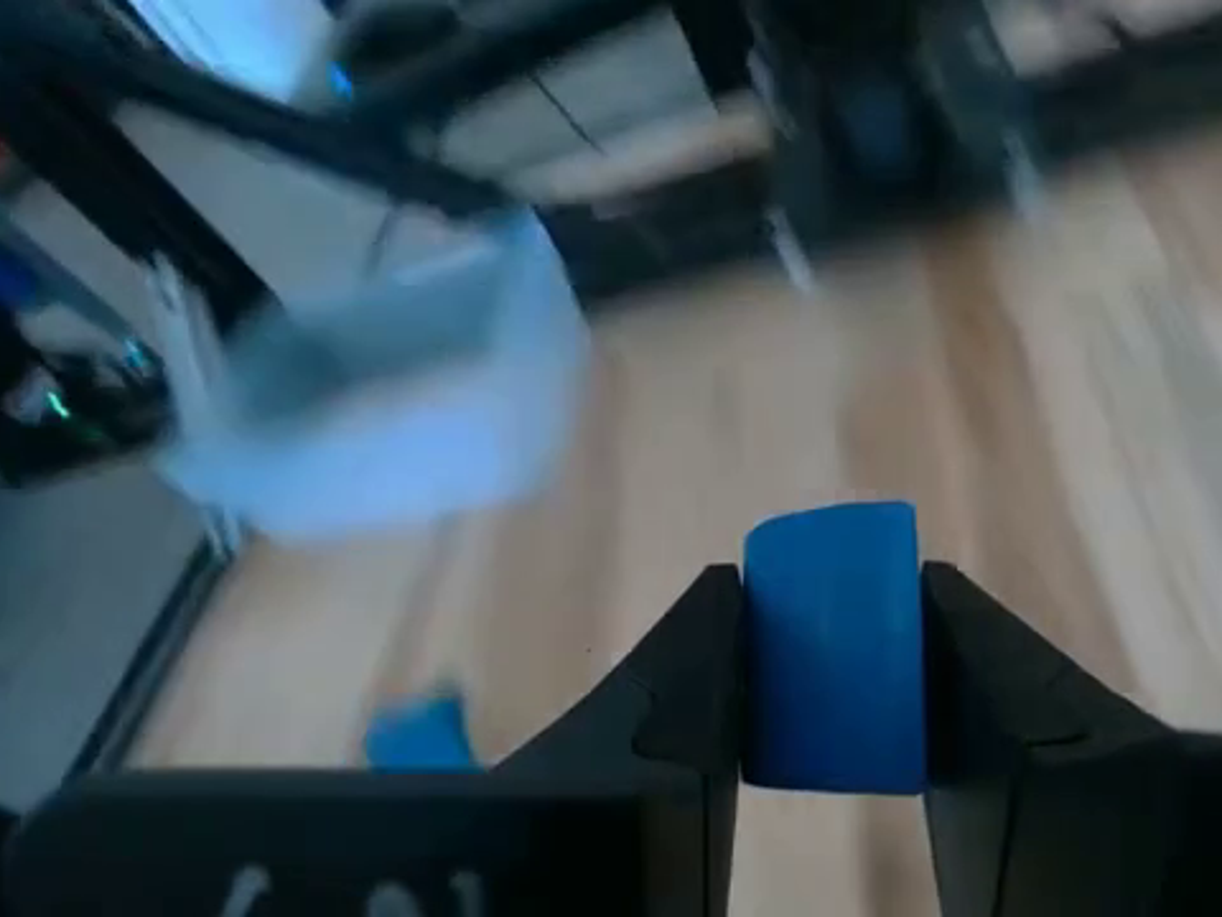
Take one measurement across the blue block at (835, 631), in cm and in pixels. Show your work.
True size: about 2.9 cm
Edge pixels: (835, 508), (835, 790)
Size in pixels = 790 - 508 = 282 px
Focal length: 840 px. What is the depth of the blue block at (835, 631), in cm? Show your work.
Depth = focal length * true size / size in pixels = 840 * 2.9 / 282 = 8.6 cm
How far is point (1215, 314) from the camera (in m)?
0.28
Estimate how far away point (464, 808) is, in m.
0.04
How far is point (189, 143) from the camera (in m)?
0.43
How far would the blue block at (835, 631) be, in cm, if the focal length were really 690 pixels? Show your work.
Depth = focal length * true size / size in pixels = 690 * 2.9 / 282 = 7.1 cm
